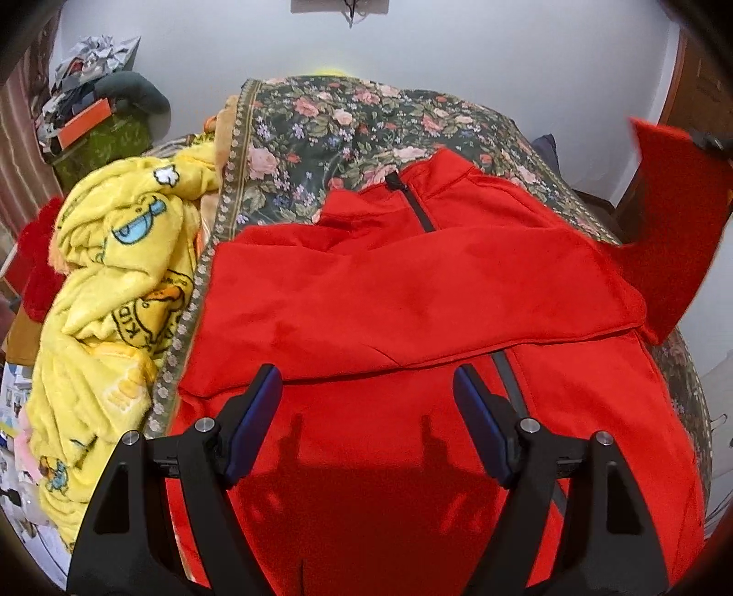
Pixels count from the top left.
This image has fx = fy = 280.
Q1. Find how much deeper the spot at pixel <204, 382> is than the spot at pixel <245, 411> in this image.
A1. 0.133 metres.

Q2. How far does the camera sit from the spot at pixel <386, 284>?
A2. 0.268 metres.

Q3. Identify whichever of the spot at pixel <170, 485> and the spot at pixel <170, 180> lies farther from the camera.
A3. The spot at pixel <170, 180>.

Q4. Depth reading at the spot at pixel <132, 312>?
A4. 0.209 metres.

